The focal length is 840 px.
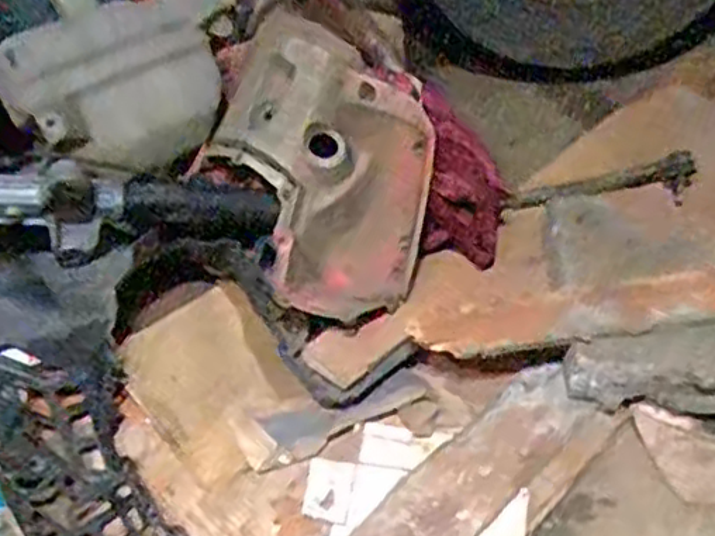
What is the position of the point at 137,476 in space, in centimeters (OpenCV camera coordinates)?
(-22.3, 21.1, 85.0)

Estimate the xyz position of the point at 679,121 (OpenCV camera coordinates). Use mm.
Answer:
(453, -206, 1179)

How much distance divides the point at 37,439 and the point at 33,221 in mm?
231

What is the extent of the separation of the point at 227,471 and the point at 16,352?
252 millimetres

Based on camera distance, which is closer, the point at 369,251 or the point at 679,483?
the point at 679,483

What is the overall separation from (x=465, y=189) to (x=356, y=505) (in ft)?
1.265

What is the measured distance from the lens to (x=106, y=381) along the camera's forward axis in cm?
87.1

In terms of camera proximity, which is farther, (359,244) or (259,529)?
(359,244)

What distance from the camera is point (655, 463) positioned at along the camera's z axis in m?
0.850

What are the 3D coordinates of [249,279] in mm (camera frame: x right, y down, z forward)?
(-126, 13, 978)

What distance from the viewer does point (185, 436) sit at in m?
0.880

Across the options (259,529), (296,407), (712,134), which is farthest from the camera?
(712,134)

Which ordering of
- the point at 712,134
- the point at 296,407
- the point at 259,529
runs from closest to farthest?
the point at 259,529, the point at 296,407, the point at 712,134

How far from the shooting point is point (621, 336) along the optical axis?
2.776ft

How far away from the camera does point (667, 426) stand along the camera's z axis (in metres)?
0.873

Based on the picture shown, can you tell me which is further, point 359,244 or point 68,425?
point 359,244

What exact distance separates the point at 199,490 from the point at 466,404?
0.944ft

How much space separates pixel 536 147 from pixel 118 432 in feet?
2.203

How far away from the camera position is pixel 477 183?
0.996 metres

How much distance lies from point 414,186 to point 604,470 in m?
0.369

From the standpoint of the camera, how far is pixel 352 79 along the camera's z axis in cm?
94.5

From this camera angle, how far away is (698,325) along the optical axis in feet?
2.789

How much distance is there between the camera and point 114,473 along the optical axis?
2.777 feet
